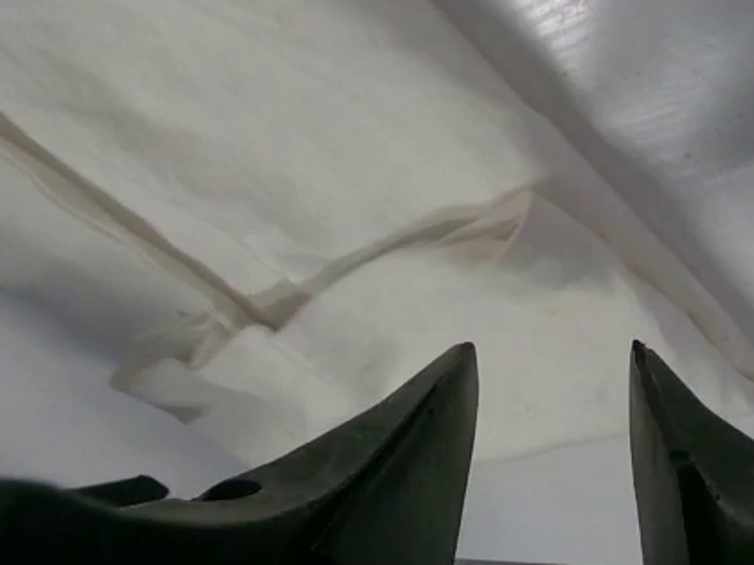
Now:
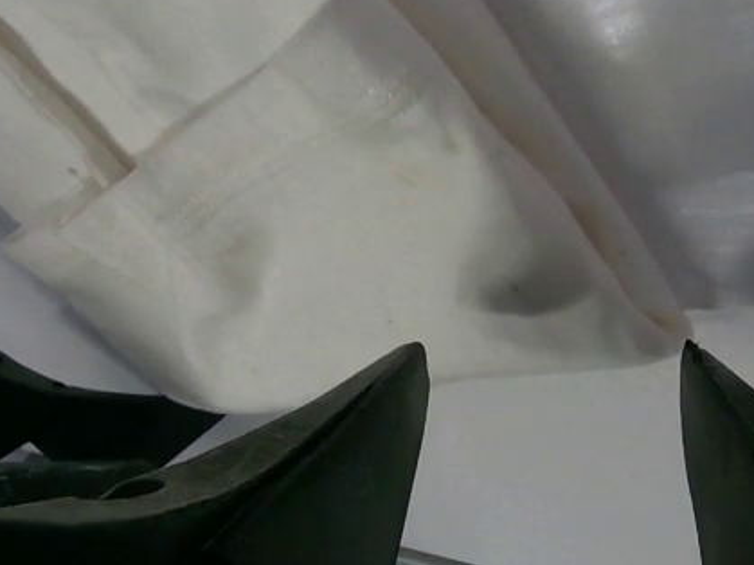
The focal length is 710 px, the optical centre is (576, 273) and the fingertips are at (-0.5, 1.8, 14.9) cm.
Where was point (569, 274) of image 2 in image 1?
[690, 362]
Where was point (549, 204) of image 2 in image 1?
[671, 314]
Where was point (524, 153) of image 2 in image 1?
[651, 285]
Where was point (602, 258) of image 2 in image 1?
[711, 344]
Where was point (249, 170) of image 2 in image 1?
[388, 307]
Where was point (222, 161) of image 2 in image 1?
[364, 305]
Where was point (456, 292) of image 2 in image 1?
[593, 383]
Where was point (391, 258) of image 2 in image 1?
[526, 361]
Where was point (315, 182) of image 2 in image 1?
[456, 314]
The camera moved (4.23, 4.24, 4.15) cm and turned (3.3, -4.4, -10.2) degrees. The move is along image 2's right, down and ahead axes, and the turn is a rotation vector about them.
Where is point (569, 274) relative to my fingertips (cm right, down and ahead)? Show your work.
Match in image 1: (690, 362)
Lens distortion: small
Corrected for the turn = (690, 362) rotated by (-3.3, 4.4, 10.2) degrees = (726, 430)
Parallax in x = 726 - 569 = 157 px
Pixels from centre = 726 - 576 = 150 px
Depth = (focal length * move right - pixels from centre * move ahead) / parallax = (710 * 4.23 - 150 * 4.15) / 157 = (3003.3 - 622.5) / 157 = 2380.8 / 157 = 15.2 cm
Right of the camera = (x - centre x) * depth / focal length = (569 - 576) * 15.2 / 710 = -0.1 cm
Down from the camera = (y - centre y) * depth / focal length = (274 - 273) * 15.2 / 710 = 0.0 cm
From the fingertips = (right, down, depth) - fingertips = (-0.1, 0.0, 15.2) - (-0.5, 1.8, 14.9) = (0.4, -1.8, 0.3) cm
Would closing now pinch that exact spot? no
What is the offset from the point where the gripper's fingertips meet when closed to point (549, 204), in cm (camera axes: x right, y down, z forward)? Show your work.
Match in image 1: (671, 314)
Lens distortion: small
Corrected for the turn = (671, 314) rotated by (-3.3, 4.4, 10.2) degrees = (715, 377)
Parallax in y = 377 - 204 = 173 px
Pixels from centre = 377 - 273 = 104 px
Depth = (focal length * move down - pixels from centre * move ahead) / parallax = (710 * 4.24 - 104 * 4.15) / 173 = (3010.4 - 431.6) / 173 = 2578.8 / 173 = 14.9 cm
Right of the camera = (x - centre x) * depth / focal length = (549 - 576) * 14.9 / 710 = -0.6 cm
Down from the camera = (y - centre y) * depth / focal length = (204 - 273) * 14.9 / 710 = -1.4 cm
From the fingertips = (right, down, depth) - fingertips = (-0.6, -1.4, 14.9) - (-0.5, 1.8, 14.9) = (-0.1, -3.2, 0.0) cm
Would closing now pinch that exact spot? no
